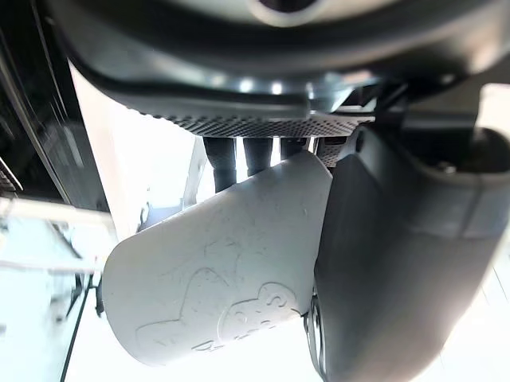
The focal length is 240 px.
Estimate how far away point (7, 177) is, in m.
0.568
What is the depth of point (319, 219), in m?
0.079
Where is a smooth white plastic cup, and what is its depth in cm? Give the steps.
Location: (218, 274)
Edges: (198, 205), (259, 330)
Apparent span = √((259 − 198)² + (330 − 205)²) = 139 px
Real span ≈ 5.1 cm
Distance = focal length × real span / apparent span = 240 × 5.1 / 139 = 8.8 cm
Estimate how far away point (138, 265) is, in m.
0.088
